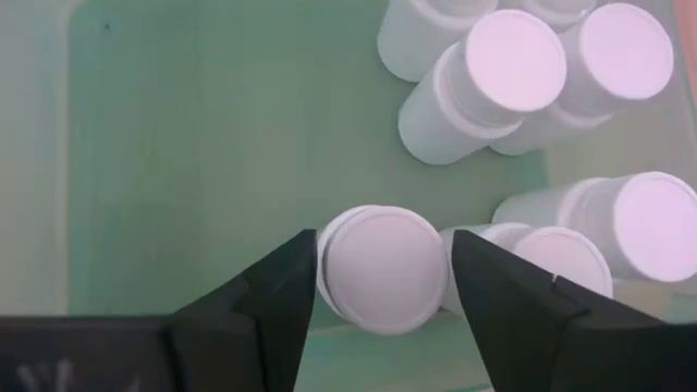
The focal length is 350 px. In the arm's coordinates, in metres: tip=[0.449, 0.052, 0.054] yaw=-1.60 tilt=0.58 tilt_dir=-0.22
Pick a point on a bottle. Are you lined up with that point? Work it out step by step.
Bottle: at (384, 270)
Spot straight below the gripper: (382, 259)
Error right in the picture ≈ -0.002 m
Error up in the picture ≈ -0.003 m
Picture right, in the arm's axes = (cos(yaw), sin(yaw)) = (cos(-1.60), sin(-1.60)) = (-0.029, -1.000)
Picture up, in the arm's axes = (-sin(yaw), cos(yaw)) = (1.000, -0.029)
Move = error right * picture right + error up * picture up = -0.002 * (-0.029, -1.000) + (-0.003) * (1.000, -0.029) = (-0.003, 0.002) m
New position = tip + move = (0.449, 0.052) + (-0.003, 0.002) = (0.446, 0.054) m
Distance to move = sqrt((-0.003)^2 + 0.002^2) = 0.004 m
Lined up (within 0.02 m)? 0.004 < 0.02, so yes
